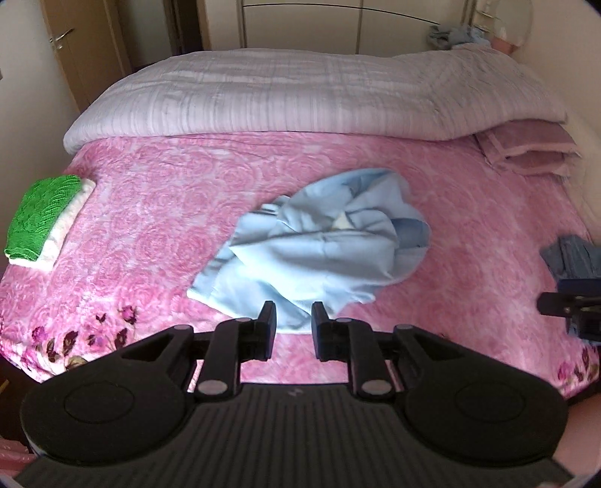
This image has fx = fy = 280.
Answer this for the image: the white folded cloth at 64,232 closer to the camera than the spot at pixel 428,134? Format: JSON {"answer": true}
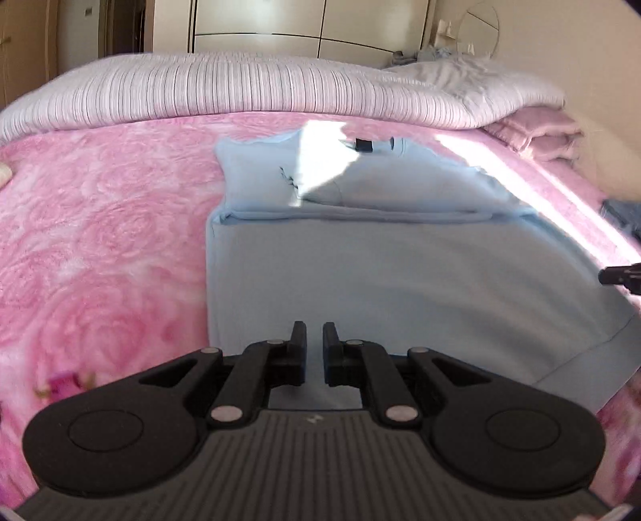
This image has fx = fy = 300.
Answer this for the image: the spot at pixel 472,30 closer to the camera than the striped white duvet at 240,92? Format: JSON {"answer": false}
